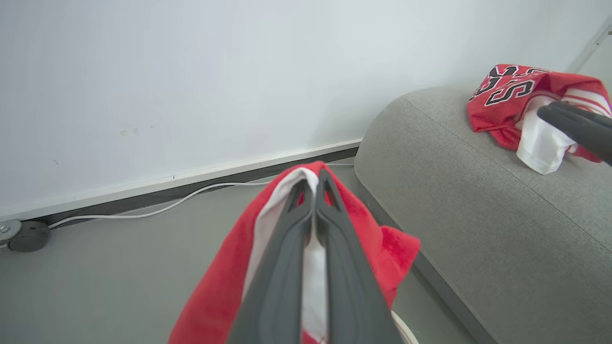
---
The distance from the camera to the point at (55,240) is 40.0 centimetres.
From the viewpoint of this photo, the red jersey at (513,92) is 29.6 centimetres away.
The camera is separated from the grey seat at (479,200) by 32.4 centimetres.
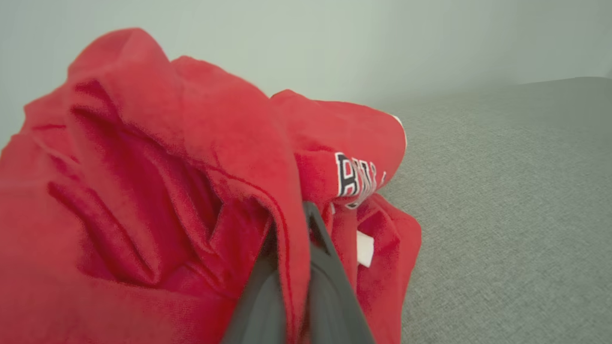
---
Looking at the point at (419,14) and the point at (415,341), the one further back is the point at (419,14).
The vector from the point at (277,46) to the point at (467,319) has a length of 36.6 centimetres.
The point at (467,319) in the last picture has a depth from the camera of 16.0 centimetres.
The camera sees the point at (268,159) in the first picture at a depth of 58.2 centimetres.
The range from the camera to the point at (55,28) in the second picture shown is 29.7 centimetres.
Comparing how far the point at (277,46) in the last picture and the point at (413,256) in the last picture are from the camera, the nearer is the point at (413,256) in the last picture.
